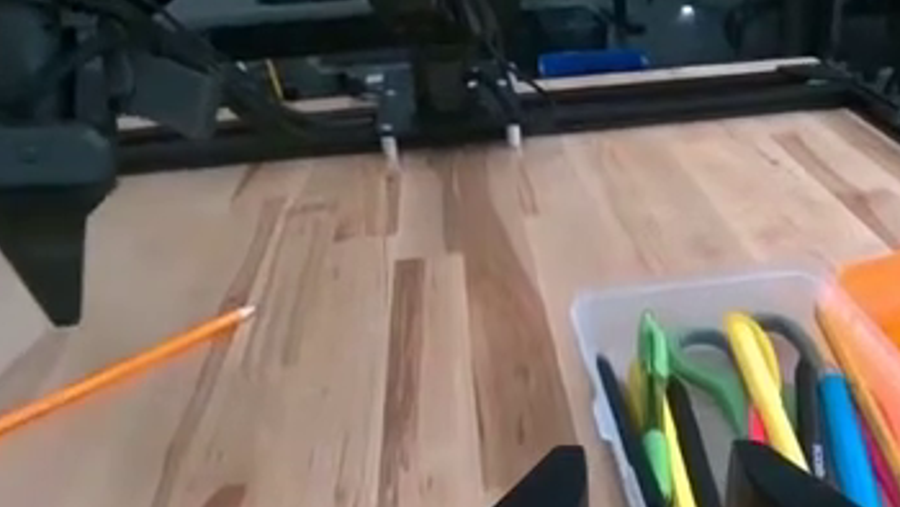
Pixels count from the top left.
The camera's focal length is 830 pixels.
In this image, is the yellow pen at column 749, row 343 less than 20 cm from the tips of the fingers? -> No.
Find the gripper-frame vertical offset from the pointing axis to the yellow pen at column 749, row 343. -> Down by 7.9 cm.
